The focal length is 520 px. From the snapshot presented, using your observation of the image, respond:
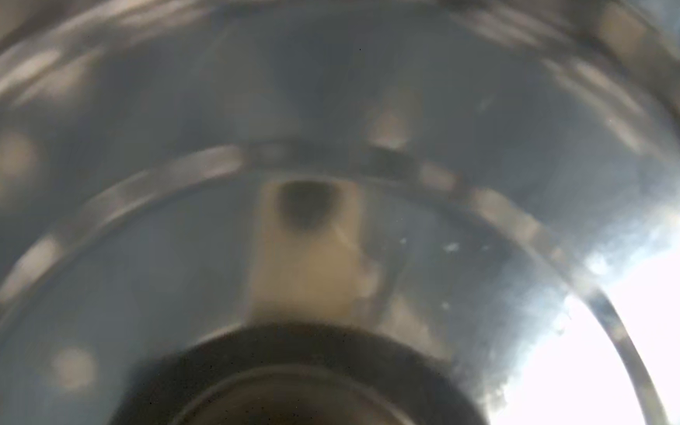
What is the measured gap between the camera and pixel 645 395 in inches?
4.26

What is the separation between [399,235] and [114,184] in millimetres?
58

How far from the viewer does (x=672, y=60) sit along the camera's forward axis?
0.347 ft

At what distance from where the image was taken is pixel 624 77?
10.8cm

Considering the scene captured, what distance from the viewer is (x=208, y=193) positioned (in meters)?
0.10

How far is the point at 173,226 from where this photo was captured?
0.343 feet

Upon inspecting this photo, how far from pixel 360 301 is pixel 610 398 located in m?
0.06

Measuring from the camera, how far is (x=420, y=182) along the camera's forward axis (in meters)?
0.11

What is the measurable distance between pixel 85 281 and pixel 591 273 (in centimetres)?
10.3

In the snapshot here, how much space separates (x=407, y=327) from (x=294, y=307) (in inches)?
0.91

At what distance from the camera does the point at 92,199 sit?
10.4 cm

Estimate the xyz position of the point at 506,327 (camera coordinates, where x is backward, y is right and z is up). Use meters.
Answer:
(-0.106, 0.033, -0.022)

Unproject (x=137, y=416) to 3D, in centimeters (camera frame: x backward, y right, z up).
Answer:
(-10.1, -4.1, -3.9)

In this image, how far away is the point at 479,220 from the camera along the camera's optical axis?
0.355 ft

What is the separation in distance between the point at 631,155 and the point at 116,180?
103 millimetres

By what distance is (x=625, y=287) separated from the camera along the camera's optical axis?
0.11 metres

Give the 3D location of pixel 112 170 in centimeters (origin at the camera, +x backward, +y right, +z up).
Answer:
(-10.4, -4.6, 0.8)

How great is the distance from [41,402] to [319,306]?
6.0 centimetres
